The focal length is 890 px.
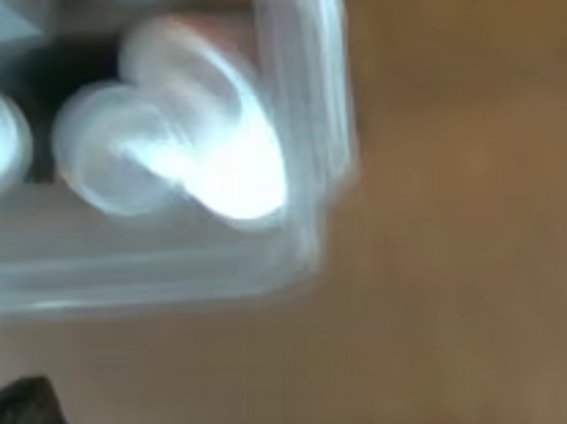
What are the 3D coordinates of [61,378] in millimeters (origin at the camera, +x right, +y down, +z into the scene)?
(-87, 67, 408)

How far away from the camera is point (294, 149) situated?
0.841 feet

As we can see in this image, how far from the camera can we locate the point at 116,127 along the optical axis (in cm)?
21.6

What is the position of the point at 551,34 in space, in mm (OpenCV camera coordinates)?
(99, -66, 316)

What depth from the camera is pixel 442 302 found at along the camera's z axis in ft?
1.15

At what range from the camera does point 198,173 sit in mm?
245

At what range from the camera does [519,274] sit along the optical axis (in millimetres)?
340

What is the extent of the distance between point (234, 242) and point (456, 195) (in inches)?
3.46

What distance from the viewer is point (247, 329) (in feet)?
1.24

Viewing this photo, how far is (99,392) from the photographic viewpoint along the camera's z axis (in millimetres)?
404

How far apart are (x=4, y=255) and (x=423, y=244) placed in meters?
0.17

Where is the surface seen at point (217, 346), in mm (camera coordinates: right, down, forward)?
(-24, 53, 384)

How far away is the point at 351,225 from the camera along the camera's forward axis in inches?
14.02

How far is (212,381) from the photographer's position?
388mm
